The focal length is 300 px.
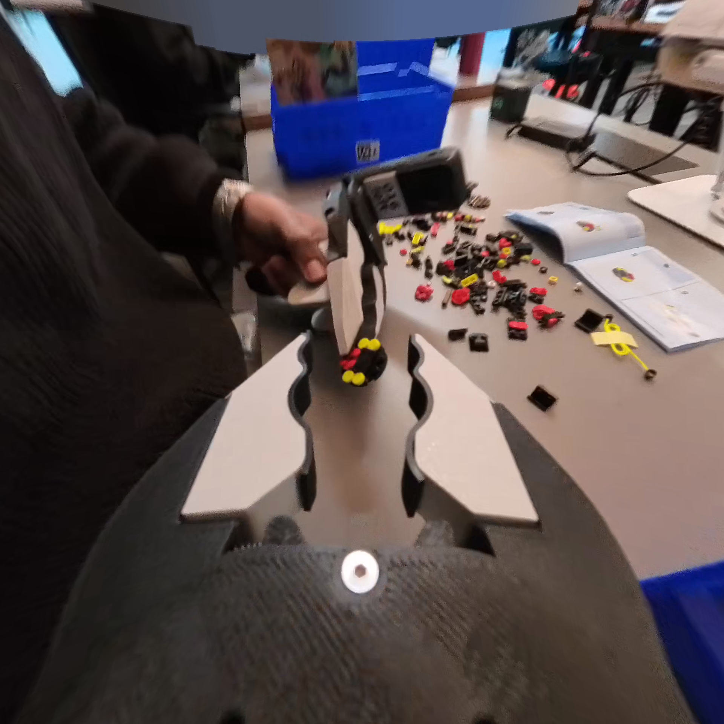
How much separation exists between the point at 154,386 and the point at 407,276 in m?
0.264

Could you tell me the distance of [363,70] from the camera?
59.4 cm

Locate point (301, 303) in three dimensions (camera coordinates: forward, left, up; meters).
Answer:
(0.220, 0.044, 0.042)

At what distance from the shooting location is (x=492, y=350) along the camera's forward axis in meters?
0.271

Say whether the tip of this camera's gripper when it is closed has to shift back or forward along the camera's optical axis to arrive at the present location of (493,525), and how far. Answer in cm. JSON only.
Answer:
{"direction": "back", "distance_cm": 9.2}

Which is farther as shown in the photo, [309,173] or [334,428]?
[309,173]

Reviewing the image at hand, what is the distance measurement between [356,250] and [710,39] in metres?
0.443

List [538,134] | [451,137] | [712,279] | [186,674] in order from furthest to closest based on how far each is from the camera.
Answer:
[451,137] > [538,134] > [712,279] > [186,674]

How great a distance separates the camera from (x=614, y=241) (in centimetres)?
34.3

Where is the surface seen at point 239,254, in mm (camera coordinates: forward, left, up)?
(278, 112, 98)

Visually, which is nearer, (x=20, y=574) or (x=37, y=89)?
(x=20, y=574)

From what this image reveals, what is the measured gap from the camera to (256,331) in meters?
0.317

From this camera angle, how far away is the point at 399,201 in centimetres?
26.6

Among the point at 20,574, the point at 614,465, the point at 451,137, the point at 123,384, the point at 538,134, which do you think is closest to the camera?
the point at 20,574

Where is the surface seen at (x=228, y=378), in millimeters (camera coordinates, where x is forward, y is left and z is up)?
(220, 97, -12)

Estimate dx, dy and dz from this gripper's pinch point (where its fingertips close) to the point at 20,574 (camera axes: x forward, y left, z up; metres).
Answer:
(-0.034, 0.133, -0.097)

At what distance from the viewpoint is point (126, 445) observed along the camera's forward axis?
0.162 meters

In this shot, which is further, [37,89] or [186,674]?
[37,89]

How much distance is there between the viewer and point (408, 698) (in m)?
0.038

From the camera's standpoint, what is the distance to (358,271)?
216mm

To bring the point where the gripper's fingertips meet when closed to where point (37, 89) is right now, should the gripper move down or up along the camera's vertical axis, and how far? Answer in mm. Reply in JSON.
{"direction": "up", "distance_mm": 148}

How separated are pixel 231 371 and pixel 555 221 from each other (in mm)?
391

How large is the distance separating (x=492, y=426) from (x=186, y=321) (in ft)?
0.779

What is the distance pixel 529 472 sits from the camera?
0.232ft

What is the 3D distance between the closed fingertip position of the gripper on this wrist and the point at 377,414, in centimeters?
10.2

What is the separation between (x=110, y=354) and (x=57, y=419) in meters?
0.047

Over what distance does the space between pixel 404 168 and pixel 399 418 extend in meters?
0.197
